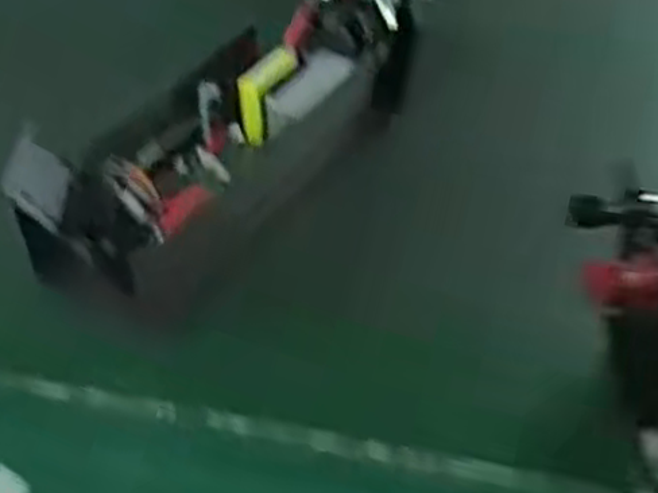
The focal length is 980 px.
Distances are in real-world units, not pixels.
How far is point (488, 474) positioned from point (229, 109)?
0.33m

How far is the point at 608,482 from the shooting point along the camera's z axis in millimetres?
499

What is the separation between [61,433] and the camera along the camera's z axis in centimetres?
50.7

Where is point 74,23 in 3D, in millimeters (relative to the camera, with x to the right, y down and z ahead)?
(-367, -323, 1381)

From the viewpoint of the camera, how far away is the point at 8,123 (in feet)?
4.65

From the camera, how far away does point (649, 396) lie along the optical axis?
0.51 meters

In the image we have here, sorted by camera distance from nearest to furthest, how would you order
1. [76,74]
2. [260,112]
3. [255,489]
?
[255,489] → [260,112] → [76,74]

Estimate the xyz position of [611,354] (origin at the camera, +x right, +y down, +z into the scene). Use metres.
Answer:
(0.143, 0.055, 0.515)

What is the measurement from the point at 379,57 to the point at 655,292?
30.4 cm

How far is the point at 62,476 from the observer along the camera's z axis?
487 mm

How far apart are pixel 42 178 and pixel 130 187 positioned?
0.164ft

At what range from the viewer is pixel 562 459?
0.51 meters

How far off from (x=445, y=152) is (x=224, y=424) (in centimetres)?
45.9

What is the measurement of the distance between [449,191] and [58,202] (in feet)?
1.53

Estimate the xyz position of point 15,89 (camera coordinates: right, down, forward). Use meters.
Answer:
(-0.466, -0.234, 1.414)

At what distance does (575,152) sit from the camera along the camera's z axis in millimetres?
933

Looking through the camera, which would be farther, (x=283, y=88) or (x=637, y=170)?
(x=637, y=170)

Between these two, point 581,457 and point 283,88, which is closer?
point 581,457

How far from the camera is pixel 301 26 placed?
71.9 centimetres

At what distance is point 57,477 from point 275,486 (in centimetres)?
11.2

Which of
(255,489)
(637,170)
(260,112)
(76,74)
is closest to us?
(255,489)

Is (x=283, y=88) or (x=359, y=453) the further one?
(x=283, y=88)

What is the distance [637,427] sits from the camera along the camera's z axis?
504 millimetres
